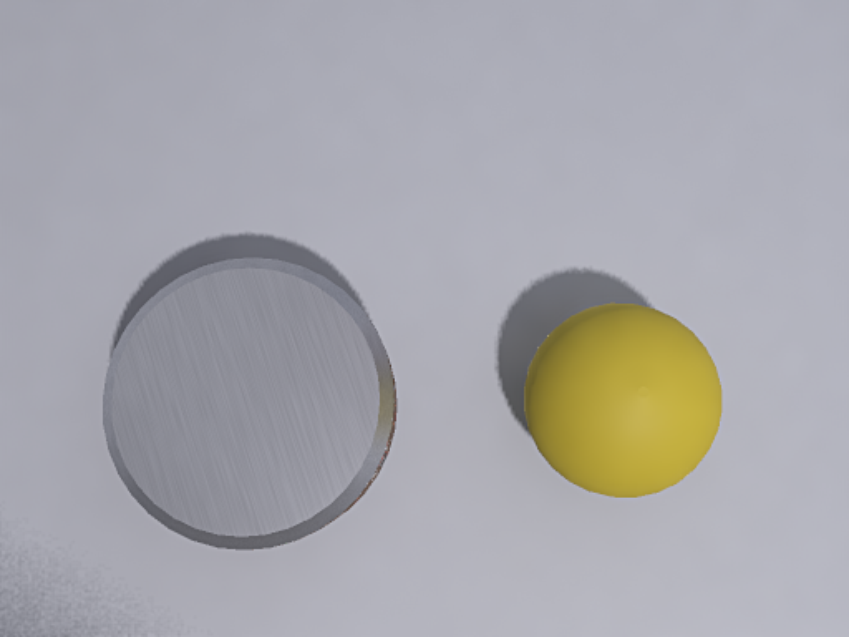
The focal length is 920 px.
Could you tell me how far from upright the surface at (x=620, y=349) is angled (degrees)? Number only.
64
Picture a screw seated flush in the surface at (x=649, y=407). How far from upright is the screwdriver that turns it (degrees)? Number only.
9
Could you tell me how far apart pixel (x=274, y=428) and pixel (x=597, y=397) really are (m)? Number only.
0.091
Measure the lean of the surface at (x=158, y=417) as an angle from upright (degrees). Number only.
90
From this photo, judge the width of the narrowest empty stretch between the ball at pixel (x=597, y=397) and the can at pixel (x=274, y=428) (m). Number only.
0.038
